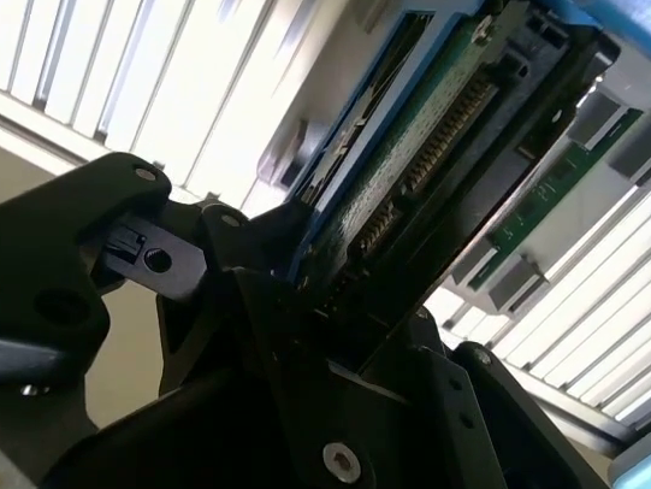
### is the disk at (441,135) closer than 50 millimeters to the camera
Nope

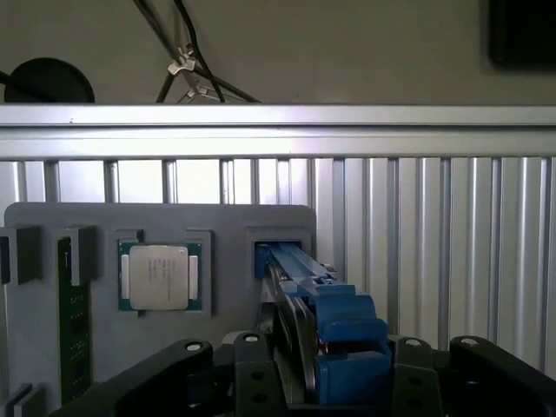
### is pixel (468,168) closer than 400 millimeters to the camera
Yep

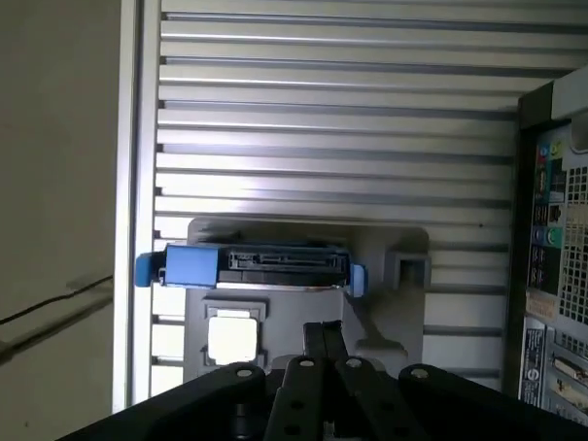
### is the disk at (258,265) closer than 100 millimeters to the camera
Nope

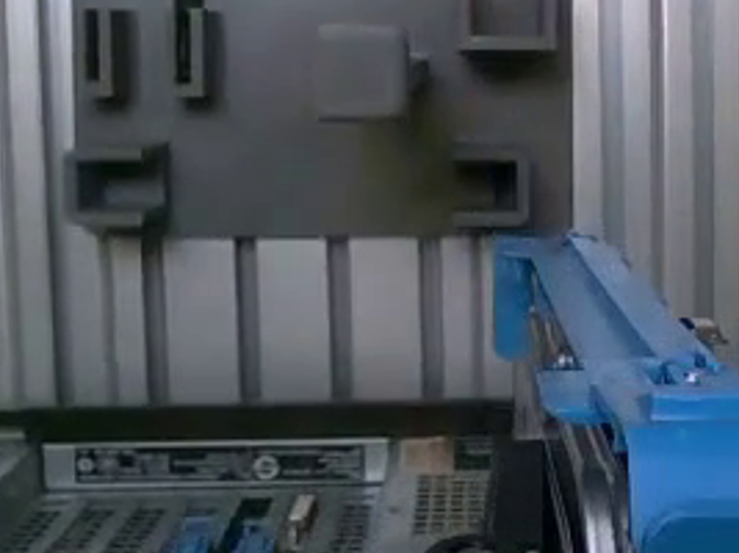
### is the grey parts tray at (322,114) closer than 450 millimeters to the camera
Yep

